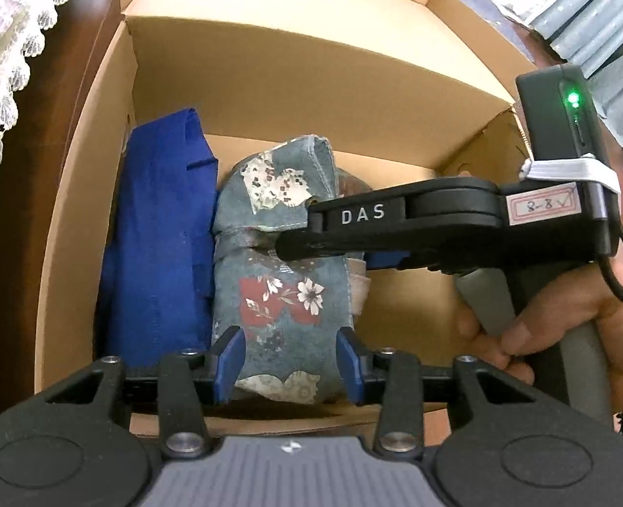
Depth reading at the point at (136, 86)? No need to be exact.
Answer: approximately 21 cm
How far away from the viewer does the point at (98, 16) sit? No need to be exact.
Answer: approximately 47 cm
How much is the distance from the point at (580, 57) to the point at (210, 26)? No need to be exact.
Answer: approximately 155 cm
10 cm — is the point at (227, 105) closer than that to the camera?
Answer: no
